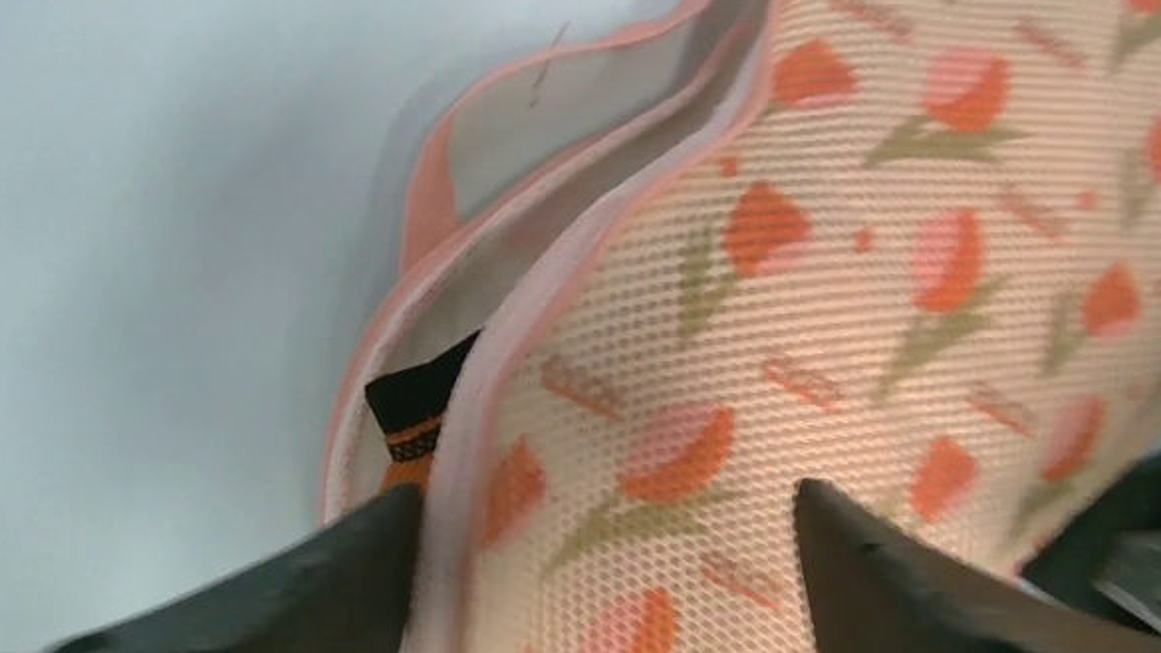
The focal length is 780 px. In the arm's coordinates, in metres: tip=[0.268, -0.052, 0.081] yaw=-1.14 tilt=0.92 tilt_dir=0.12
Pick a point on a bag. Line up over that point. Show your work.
Bag: at (923, 272)
Where the gripper would land: (596, 479)
Offset right in the picture ≈ 0.080 m
Offset up in the picture ≈ 0.045 m
Picture right, in the arm's axes = (cos(yaw), sin(yaw)) = (cos(-1.14), sin(-1.14)) = (0.418, -0.909)
Picture up, in the arm's axes = (-sin(yaw), cos(yaw)) = (0.909, 0.418)
Move = offset right × picture right + offset up × picture up = 0.080 × (0.418, -0.909) + 0.045 × (0.909, 0.418) = (0.074, -0.054) m
Goal = tip + move = (0.268, -0.052) + (0.074, -0.054) = (0.342, -0.106) m
Length of the move = √(0.074² + (-0.054)²) = 0.092 m
Lined up before the move (within 0.02 m)? 0.092 ≥ 0.02, so no
